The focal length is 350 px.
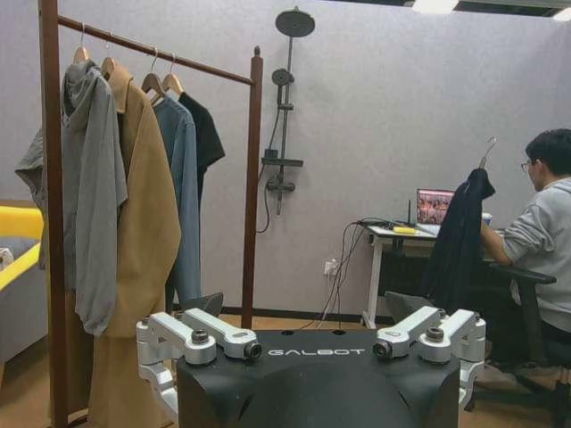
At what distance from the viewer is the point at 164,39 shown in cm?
223.2

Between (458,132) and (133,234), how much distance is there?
7.086 feet

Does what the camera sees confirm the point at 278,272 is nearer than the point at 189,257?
No

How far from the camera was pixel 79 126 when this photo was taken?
0.910m

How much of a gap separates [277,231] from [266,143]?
1.936 ft

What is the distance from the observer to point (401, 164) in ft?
7.628

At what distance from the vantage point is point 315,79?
7.411 feet

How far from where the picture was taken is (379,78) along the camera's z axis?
225.8 centimetres

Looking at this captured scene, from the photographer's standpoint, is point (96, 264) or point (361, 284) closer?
point (96, 264)

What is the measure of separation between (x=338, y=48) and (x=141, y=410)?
2186 millimetres

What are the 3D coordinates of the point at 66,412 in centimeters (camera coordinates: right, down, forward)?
(-65.8, 57.6, 103.1)

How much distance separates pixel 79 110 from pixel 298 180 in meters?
1.575

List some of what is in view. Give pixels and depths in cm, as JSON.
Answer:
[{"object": "grey jacket", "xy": [88, 187], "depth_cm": 88.3}, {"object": "tan coat", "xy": [142, 232], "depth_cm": 89.2}, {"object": "blue jacket", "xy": [183, 178], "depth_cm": 101.4}]

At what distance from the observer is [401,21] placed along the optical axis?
2214 mm

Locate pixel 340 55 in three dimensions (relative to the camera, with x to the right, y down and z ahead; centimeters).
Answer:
(33.6, -104.7, 224.0)

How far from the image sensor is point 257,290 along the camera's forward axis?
240.6 centimetres

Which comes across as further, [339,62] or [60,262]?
[339,62]

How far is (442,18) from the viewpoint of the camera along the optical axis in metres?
2.210
